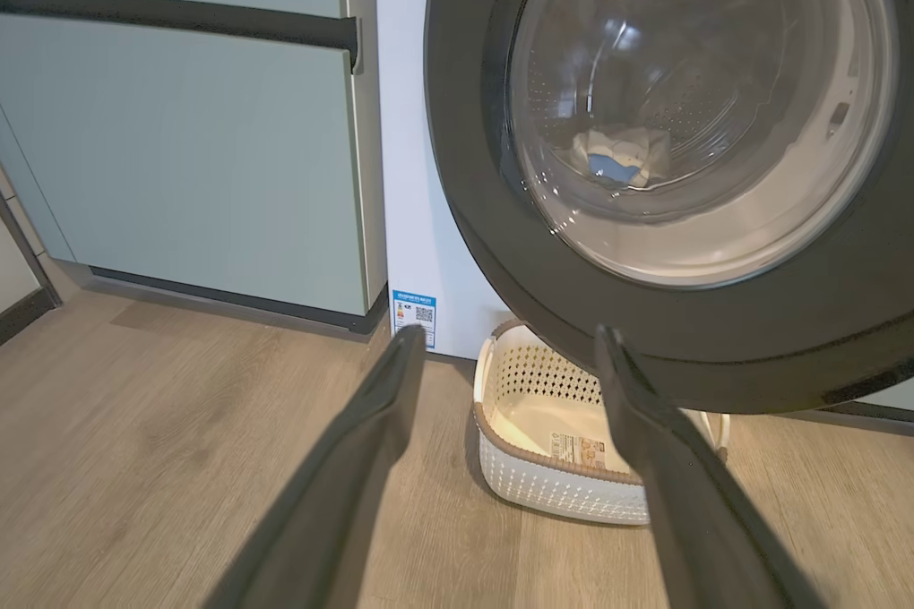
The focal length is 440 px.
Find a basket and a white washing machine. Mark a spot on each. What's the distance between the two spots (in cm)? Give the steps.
Basket: at (556, 471), depth: about 44.5 cm
White washing machine: at (731, 379), depth: about 32.5 cm
Offset in the image plane: about 17.1 cm
Depth offset = 44.5 - 32.5 = 12.0 cm
Total distance = sqrt(offset in the image plane^2 + depth offset^2) = sqrt(17.1^2 + 12.0^2) = 20.9 cm
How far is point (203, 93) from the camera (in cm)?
49.0
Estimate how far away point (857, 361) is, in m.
0.258
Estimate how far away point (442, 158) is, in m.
0.471
